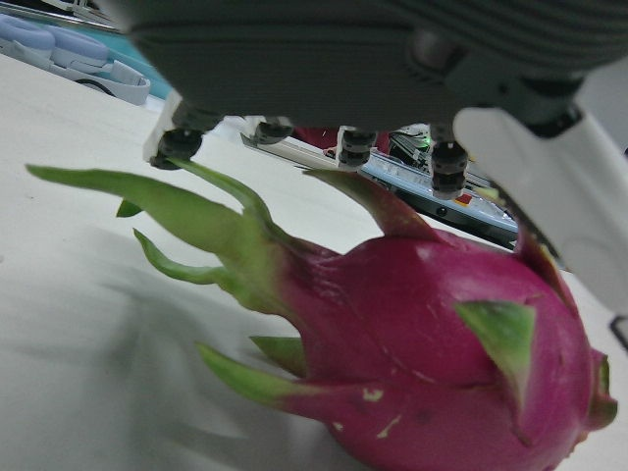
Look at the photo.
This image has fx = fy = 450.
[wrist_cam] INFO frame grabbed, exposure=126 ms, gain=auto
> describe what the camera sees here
A robot hand with a dark palm and white-and-black fingers is over a pink dragon fruit on a white table, with some blurry electronics and other items behind it.
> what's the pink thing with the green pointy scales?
a dragon fruit
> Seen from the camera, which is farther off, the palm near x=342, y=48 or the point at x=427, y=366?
The point at x=427, y=366 is farther.
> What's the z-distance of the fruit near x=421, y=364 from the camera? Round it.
Maybe 14 centimeters.
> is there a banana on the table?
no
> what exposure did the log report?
The log reported an exposure of 126 ms.
